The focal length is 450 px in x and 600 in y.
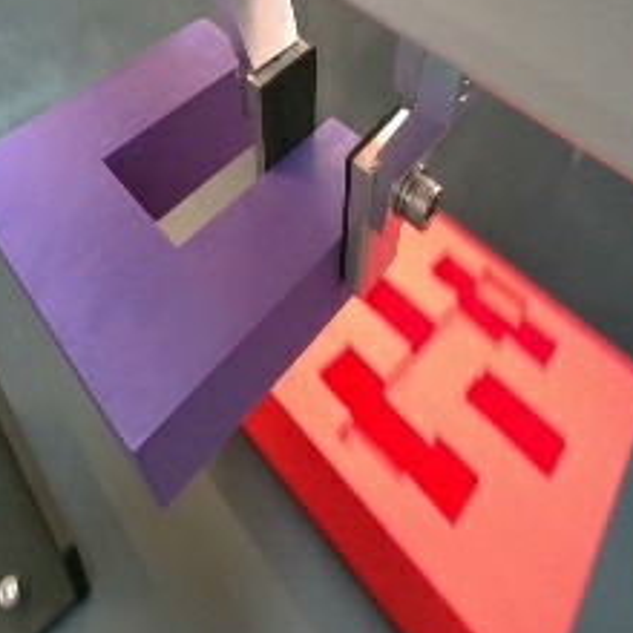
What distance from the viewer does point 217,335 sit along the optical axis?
0.349 ft

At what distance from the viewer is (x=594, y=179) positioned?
40.4cm

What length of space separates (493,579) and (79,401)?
0.274m

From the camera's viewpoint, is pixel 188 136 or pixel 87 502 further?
pixel 87 502

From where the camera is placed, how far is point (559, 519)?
26.2 cm

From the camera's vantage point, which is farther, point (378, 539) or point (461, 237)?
point (461, 237)

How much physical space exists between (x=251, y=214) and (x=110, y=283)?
4.0 centimetres

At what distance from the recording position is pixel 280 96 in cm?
12.9

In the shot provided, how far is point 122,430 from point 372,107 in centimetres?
48.0

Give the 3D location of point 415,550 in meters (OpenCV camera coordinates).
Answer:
(0.052, 0.092, 0.234)

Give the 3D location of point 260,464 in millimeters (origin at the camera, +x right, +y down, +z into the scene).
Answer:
(-39, 76, 306)

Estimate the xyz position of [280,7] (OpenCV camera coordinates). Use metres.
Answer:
(-0.010, -0.065, 0.125)

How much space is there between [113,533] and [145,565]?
25 millimetres

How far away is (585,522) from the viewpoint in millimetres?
264

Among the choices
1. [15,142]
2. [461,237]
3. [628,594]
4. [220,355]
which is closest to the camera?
[220,355]

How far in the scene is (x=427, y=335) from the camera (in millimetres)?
338

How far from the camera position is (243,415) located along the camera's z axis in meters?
0.122

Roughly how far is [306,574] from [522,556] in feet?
0.400

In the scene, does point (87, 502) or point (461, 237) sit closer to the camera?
point (87, 502)

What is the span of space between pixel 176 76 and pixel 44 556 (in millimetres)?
212

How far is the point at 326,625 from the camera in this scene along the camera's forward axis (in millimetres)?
257

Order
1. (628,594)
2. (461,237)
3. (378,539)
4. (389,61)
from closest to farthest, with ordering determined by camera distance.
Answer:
(378,539), (628,594), (461,237), (389,61)

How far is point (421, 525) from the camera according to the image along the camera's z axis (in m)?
0.243
